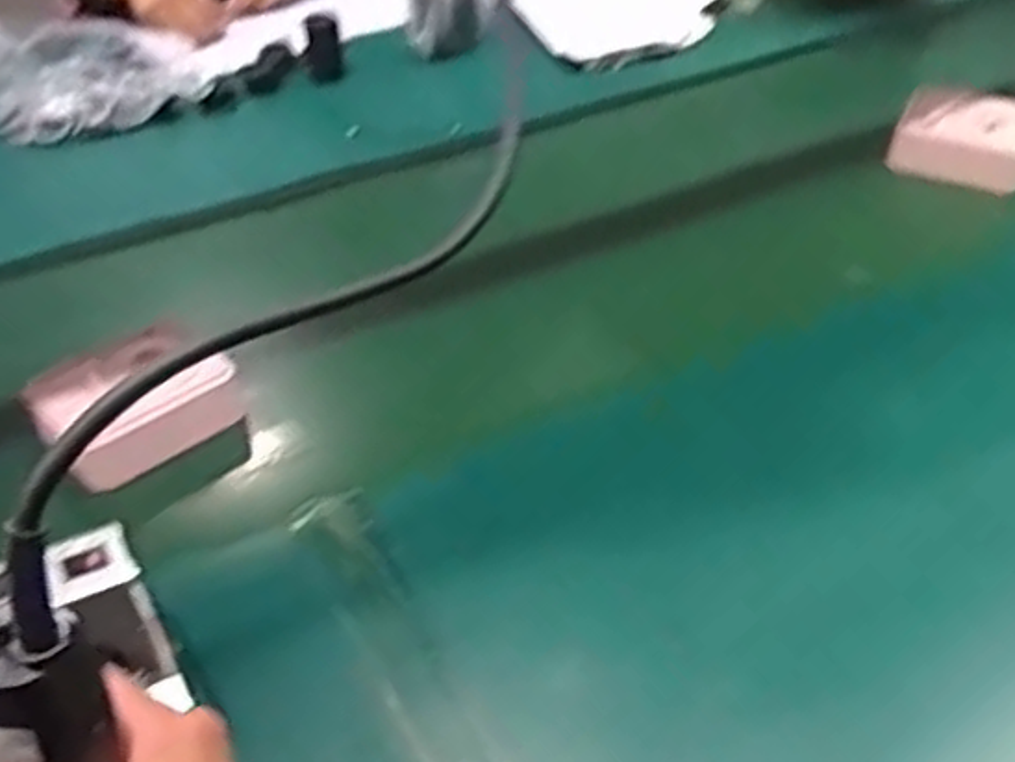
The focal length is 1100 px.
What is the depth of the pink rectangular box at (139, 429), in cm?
80.4
